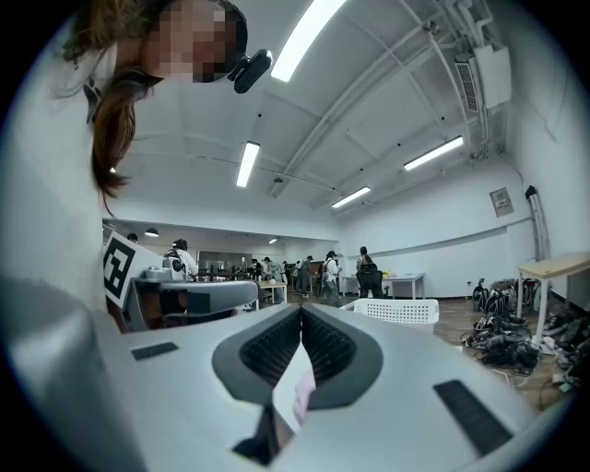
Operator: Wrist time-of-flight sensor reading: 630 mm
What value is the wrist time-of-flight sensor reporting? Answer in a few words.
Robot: 630 mm
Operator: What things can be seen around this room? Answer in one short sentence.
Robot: There are people, tables, ceiling lights, a perforated white container and a pile of black gear on the floor.
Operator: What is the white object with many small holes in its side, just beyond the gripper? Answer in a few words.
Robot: A white plastic basket
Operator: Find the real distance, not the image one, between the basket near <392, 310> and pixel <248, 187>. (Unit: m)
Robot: About 4.66 m, straight-line.
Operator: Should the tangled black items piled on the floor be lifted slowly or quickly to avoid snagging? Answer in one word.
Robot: Slowly
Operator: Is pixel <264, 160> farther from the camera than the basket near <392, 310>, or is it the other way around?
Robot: Pixel <264, 160> is deeper.
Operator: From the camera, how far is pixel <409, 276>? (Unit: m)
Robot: Pixel <409, 276> sits about 2.92 m away.
